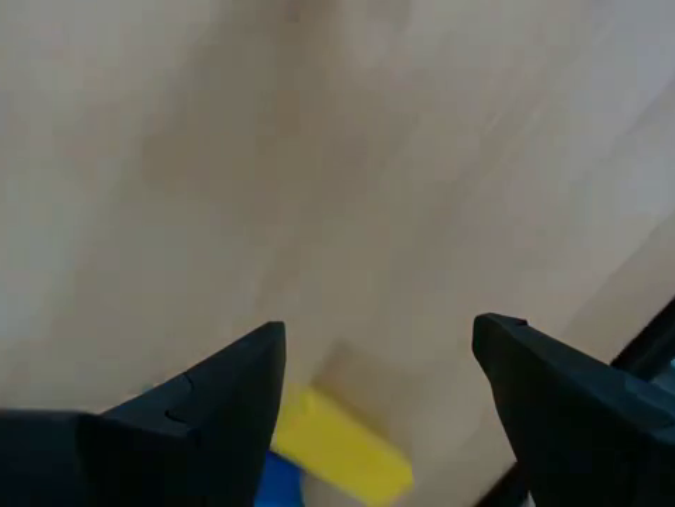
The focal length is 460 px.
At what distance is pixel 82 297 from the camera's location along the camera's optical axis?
149mm

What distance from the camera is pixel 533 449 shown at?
0.267 feet

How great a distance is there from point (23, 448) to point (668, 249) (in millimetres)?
252

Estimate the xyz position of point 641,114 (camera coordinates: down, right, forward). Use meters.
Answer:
(-0.053, 0.116, 0.176)

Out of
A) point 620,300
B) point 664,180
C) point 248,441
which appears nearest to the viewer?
point 248,441

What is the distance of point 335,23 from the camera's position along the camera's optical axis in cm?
13.3

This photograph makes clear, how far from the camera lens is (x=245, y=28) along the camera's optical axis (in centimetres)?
12.8

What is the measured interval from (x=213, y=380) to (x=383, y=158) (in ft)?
0.352

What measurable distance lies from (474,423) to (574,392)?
6.99 inches

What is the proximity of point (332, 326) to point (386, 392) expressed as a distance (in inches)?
1.88

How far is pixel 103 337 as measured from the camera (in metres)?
0.157

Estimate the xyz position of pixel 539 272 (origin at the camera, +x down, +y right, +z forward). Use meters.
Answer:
(0.008, 0.087, 0.197)

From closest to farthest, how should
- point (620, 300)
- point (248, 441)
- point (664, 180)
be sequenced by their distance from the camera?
point (248, 441)
point (664, 180)
point (620, 300)

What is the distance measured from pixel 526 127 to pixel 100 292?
159mm

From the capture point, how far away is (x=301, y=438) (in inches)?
7.17

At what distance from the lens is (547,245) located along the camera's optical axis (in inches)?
7.56

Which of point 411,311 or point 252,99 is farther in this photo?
point 411,311

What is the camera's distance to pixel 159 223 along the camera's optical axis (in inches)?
5.71

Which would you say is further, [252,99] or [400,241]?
[400,241]

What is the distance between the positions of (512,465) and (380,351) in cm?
12.5

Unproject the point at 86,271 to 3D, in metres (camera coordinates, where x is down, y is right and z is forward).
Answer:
(0.006, -0.082, 0.146)

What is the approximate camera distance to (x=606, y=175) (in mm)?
184
